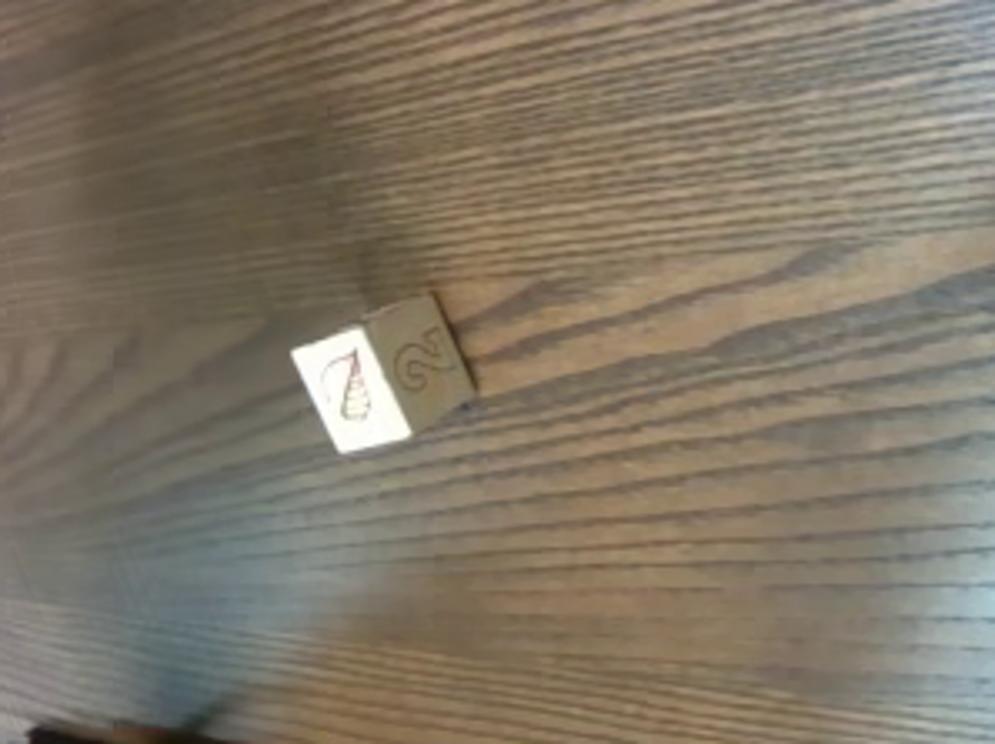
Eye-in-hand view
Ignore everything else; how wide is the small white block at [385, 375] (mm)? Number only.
39
